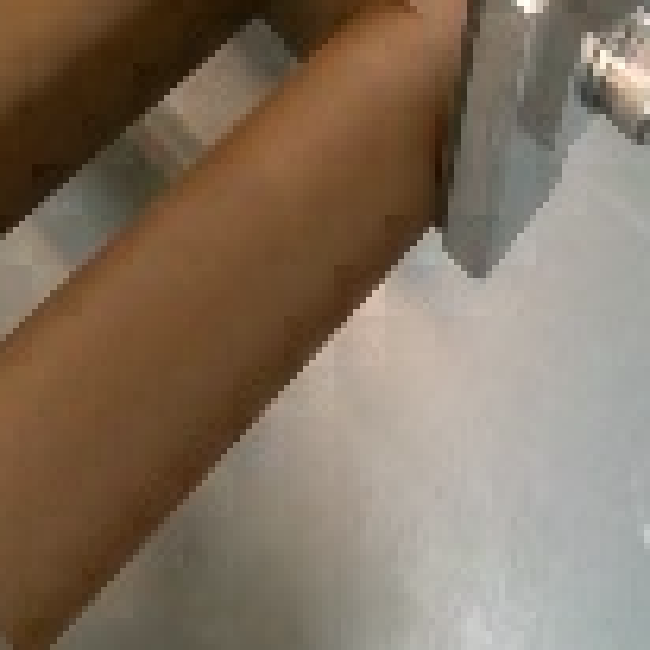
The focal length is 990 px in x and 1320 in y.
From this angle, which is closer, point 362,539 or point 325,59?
point 325,59

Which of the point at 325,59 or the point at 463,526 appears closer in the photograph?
the point at 325,59

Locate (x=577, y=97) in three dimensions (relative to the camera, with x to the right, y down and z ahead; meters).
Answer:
(0.031, -0.021, 0.120)

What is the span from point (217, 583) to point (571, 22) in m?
0.205

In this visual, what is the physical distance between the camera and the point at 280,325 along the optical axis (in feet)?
0.399

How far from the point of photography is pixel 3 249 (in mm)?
329

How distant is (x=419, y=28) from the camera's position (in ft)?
0.434

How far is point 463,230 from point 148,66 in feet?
0.158

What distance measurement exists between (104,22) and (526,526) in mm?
213

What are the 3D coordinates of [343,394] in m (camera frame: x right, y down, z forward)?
(0.006, 0.016, 0.319)

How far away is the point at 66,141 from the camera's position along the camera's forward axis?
13.4cm

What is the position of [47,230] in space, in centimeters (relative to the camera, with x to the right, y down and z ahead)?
(-9.5, -2.4, 33.3)

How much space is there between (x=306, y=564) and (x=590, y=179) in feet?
0.509

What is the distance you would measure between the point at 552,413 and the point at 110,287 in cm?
23.2

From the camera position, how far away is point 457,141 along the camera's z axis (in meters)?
0.128

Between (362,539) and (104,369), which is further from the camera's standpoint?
(362,539)

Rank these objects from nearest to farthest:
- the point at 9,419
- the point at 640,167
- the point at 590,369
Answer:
the point at 9,419 → the point at 590,369 → the point at 640,167

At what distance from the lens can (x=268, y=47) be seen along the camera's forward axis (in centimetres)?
36.8

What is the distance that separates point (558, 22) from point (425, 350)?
0.221 meters

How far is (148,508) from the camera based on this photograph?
0.114 m

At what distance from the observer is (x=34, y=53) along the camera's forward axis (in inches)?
4.91

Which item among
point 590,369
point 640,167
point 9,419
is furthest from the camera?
point 640,167

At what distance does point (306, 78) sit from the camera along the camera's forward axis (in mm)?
131
